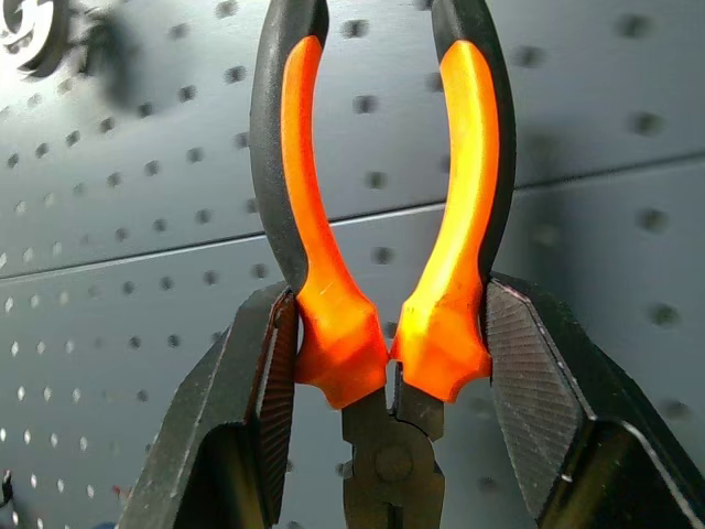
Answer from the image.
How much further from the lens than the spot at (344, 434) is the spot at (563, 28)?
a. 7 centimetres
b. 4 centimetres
b

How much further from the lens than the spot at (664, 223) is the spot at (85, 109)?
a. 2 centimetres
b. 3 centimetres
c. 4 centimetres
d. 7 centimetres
d

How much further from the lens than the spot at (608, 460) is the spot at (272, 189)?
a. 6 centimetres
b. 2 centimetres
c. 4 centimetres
b

